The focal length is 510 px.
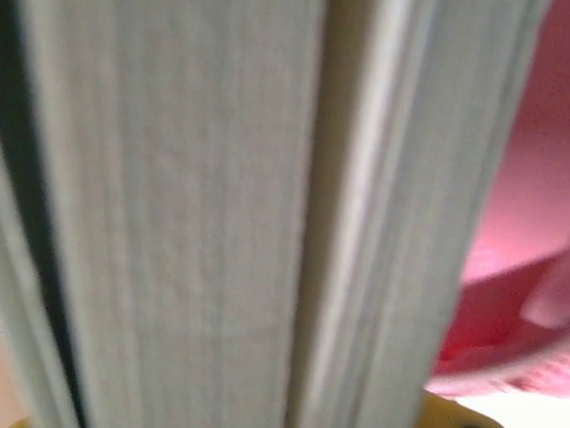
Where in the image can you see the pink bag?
[552, 196]

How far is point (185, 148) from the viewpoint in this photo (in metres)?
0.05

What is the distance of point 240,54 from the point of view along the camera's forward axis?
47 millimetres

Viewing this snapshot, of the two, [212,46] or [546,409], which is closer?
[212,46]

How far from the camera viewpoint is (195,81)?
0.05 m

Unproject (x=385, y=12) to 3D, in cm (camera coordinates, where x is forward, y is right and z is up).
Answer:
(4.7, 0.9, 1.9)

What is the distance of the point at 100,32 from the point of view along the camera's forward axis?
0.04 meters

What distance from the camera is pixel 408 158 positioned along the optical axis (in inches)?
2.04

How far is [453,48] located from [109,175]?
0.04 metres

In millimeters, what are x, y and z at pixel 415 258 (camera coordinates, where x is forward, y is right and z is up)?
(56, 14, -5)

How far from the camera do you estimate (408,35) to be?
0.05 m

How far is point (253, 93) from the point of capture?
48 millimetres

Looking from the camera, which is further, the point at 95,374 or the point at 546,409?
the point at 546,409

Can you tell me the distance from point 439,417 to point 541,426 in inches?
6.32

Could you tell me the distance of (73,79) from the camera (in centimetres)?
4.4
